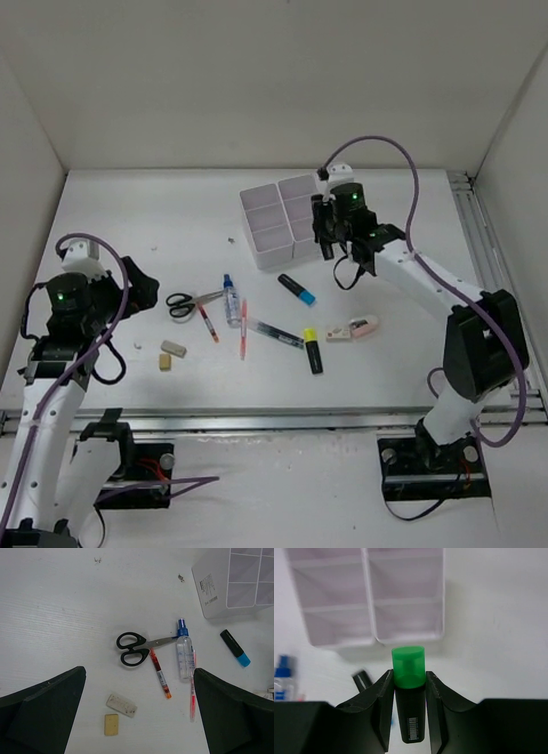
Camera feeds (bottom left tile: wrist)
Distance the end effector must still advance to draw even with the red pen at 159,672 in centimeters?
11.2 cm
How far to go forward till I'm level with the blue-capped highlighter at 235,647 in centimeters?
20.3 cm
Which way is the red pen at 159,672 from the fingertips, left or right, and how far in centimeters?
right 3.5 cm
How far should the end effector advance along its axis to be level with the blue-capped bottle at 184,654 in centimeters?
14.9 cm
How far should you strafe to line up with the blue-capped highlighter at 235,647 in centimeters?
right 22.7 cm
